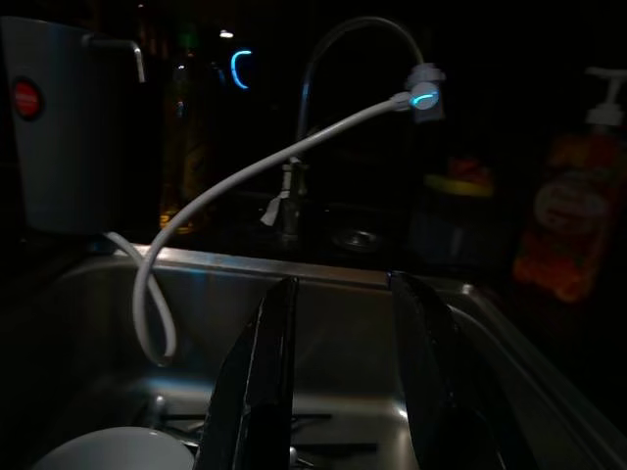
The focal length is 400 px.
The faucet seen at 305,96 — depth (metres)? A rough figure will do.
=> ~0.51m
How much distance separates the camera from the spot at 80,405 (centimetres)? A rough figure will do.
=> ~49cm
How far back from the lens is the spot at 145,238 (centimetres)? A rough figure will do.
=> ~54cm
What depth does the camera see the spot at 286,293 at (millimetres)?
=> ~97mm
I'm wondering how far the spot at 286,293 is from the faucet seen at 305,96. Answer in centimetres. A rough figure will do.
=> ~45cm
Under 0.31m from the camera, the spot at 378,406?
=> No
